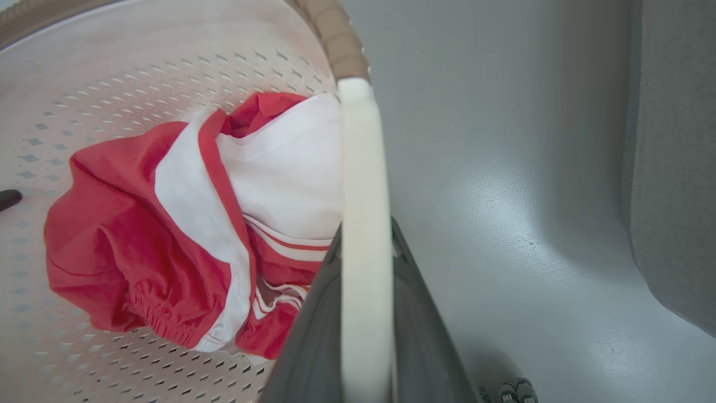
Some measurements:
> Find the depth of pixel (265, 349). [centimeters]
Maybe 18.7 cm.
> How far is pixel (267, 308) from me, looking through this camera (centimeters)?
Its depth is about 18.0 cm.
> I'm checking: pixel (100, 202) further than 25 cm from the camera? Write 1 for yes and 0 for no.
0
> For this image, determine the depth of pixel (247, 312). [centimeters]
That's 18.0 cm.
